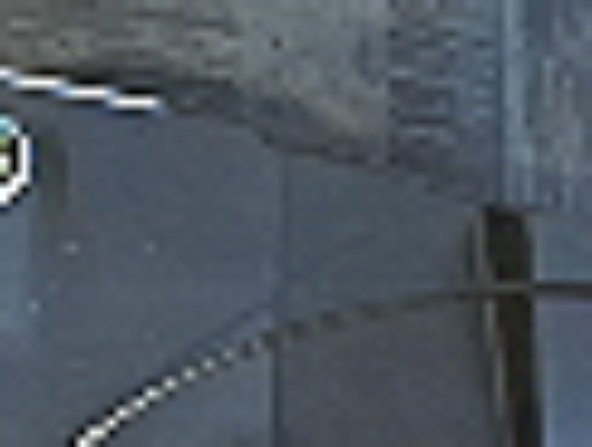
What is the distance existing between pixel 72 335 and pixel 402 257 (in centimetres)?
25.7

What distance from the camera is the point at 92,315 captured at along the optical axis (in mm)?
478

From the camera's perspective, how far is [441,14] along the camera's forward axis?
1.03 meters

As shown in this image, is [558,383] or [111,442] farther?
[558,383]

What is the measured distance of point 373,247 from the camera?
62.3cm

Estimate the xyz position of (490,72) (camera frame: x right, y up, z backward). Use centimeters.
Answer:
(23.6, 18.1, -104.9)

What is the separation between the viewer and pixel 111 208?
504 millimetres

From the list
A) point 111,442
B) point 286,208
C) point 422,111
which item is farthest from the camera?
point 422,111

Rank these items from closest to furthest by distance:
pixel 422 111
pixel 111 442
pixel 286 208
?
pixel 111 442, pixel 286 208, pixel 422 111

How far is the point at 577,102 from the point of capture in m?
1.11

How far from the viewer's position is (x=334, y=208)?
62.1 cm

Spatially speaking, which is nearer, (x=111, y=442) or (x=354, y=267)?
(x=111, y=442)

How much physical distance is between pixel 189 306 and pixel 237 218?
66 mm

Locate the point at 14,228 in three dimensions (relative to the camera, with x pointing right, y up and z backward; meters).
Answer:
(-0.150, -0.003, -0.475)

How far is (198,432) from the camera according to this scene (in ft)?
1.58

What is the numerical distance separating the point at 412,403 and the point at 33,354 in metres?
0.25

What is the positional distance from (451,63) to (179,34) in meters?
0.33

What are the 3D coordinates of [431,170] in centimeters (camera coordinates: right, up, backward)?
(15.4, 5.9, -97.4)

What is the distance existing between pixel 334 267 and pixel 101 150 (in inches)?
7.05

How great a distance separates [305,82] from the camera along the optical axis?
36.42 inches

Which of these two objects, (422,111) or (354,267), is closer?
(354,267)

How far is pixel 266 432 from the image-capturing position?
49.8 cm

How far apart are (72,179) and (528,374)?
33.5cm
